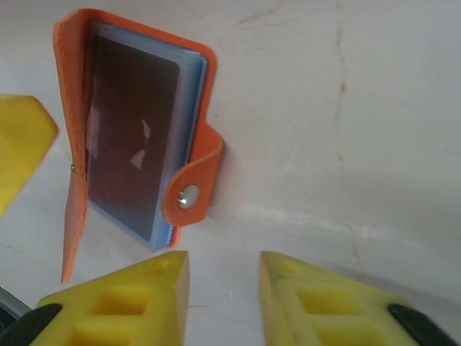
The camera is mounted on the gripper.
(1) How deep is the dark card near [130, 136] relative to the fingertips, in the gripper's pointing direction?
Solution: Approx. 7.2 cm.
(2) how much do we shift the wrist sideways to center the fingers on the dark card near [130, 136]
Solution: It's 4.3 cm left.
